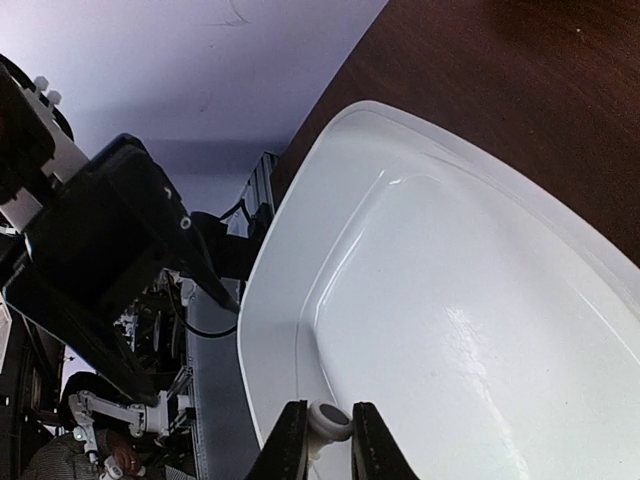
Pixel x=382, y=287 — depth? About 28.7cm.
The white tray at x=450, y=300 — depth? About 22.6cm.
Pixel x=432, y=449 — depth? About 20.3cm.
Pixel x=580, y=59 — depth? About 16.3cm.
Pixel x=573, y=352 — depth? About 14.5cm.
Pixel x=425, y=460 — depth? About 20.5cm.
